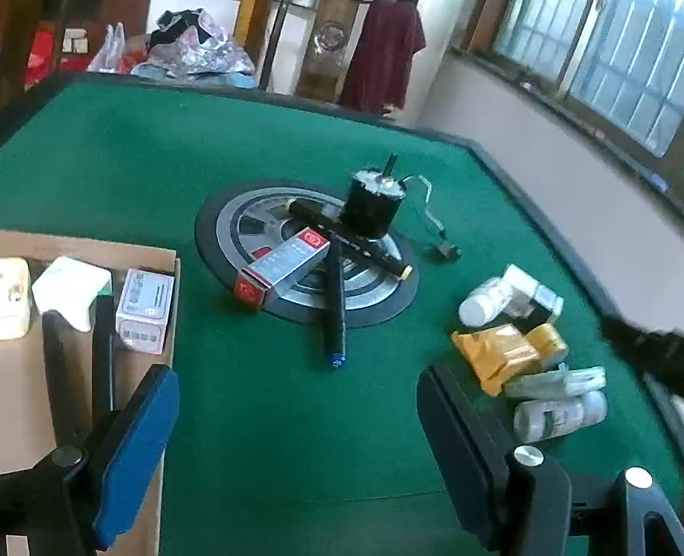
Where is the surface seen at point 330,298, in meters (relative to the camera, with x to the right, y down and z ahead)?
(-0.009, 0.017, 0.352)

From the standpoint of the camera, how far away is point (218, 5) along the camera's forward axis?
1.748m

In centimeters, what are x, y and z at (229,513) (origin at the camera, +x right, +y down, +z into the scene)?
(-6.0, 13.4, 20.4)

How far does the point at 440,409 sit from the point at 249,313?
0.806 ft

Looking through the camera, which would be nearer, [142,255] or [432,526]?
[432,526]

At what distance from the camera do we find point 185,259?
34.4cm

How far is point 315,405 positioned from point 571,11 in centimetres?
202.0

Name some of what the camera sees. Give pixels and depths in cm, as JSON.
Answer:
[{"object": "yellow case", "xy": [1, 298], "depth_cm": 21.6}, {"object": "red-grey box", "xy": [283, 266], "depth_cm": 34.5}, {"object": "small carton", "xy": [146, 309], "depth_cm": 24.9}, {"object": "black cylinder", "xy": [371, 205], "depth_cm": 43.7}]

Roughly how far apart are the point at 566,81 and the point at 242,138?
4.810ft

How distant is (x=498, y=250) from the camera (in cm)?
53.4

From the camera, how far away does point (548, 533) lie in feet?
0.181

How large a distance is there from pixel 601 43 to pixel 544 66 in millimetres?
372

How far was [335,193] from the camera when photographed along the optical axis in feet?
1.667

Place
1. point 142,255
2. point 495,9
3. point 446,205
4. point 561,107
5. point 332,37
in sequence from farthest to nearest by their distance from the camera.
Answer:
1. point 495,9
2. point 561,107
3. point 332,37
4. point 446,205
5. point 142,255

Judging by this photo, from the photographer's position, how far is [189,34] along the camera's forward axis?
4.930ft

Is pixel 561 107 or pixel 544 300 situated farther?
pixel 561 107

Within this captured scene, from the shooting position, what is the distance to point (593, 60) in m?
1.320

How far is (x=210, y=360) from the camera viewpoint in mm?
278
